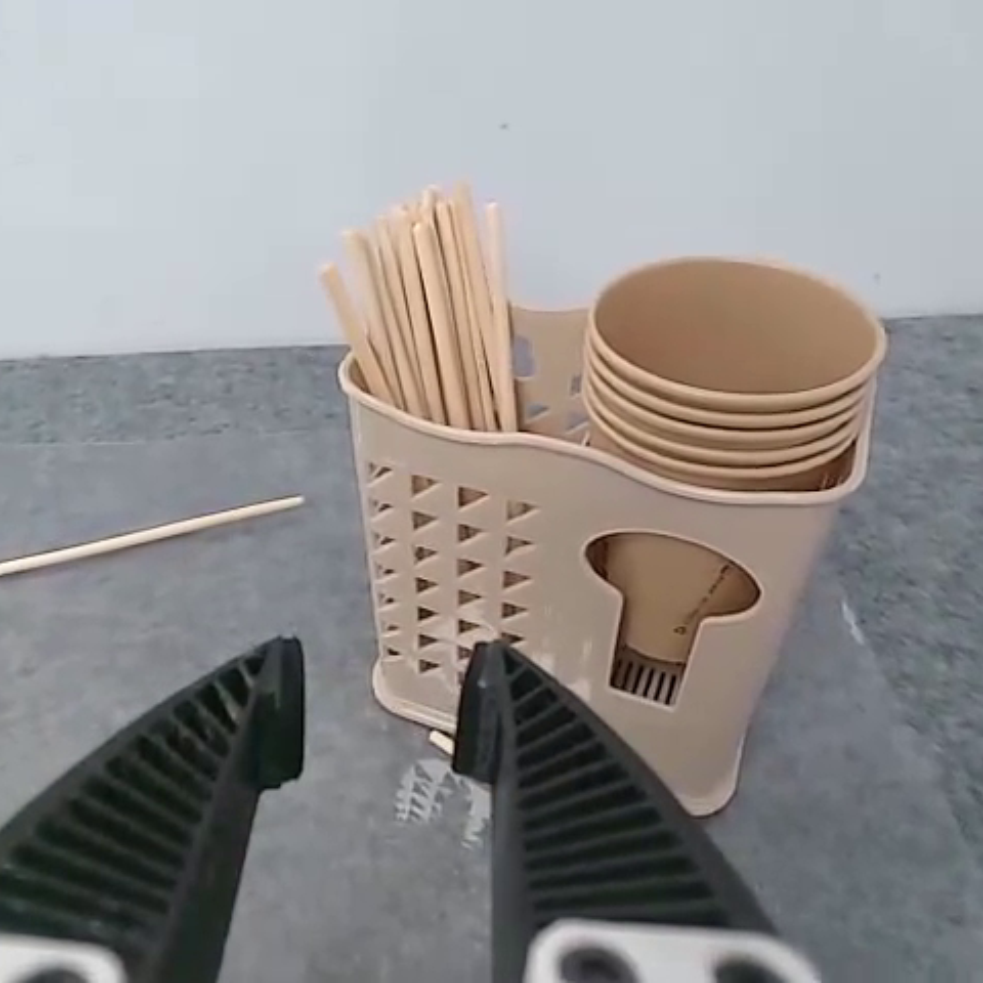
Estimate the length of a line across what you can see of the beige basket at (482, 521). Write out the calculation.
Real size ~ 13.4 cm
Edges: (356, 465), (788, 619)
Size in the image = sqrt((788 - 356)**2 + (619 - 465)**2) = 459 px
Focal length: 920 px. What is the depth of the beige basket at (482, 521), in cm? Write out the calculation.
Depth = focal length * real size / size in the image = 920 * 13.4 / 459 = 26.9 cm
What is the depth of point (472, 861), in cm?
32.6
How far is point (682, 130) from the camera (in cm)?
48.9
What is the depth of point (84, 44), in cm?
46.1
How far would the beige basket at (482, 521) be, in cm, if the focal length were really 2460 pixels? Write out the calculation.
Depth = focal length * real size / size in the image = 2460 * 13.4 / 459 = 71.8 cm
